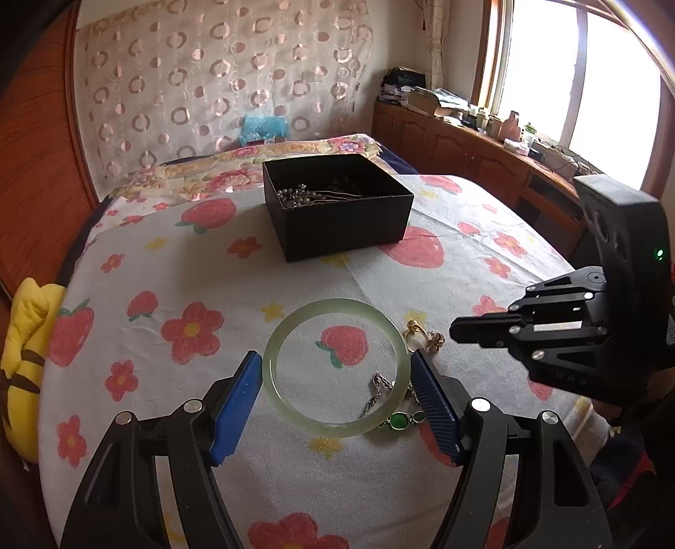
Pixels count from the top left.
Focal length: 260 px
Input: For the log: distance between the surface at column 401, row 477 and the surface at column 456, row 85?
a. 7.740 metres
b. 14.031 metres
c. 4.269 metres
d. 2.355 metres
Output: d
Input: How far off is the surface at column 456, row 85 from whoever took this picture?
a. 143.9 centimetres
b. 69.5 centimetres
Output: a
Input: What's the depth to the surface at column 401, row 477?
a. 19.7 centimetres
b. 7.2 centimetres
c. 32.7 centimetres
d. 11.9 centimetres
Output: d
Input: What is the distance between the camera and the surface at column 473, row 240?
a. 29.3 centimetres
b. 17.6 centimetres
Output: a
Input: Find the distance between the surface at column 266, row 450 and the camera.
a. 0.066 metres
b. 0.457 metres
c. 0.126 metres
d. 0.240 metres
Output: c
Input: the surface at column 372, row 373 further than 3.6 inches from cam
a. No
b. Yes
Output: b
